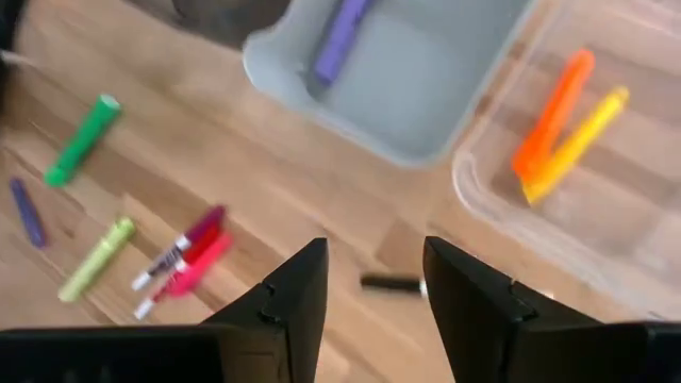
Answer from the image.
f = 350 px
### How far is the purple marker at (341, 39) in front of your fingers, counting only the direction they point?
Approximately 7.6 inches.

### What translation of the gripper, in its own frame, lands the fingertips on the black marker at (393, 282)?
It's 1.0 inches to the right, 4.2 inches down and 5.2 inches forward in the gripper's frame.

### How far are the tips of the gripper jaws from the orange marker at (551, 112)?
Approximately 7.2 inches.

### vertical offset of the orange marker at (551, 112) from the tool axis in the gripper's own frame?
Move 1.0 inches up.

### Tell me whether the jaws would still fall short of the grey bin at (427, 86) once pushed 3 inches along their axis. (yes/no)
yes

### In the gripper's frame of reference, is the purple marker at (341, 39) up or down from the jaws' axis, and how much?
Move 2.8 inches up.

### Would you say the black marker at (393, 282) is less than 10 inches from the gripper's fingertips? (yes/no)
yes

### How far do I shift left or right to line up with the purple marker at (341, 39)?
From here, 0.6 inches to the left.

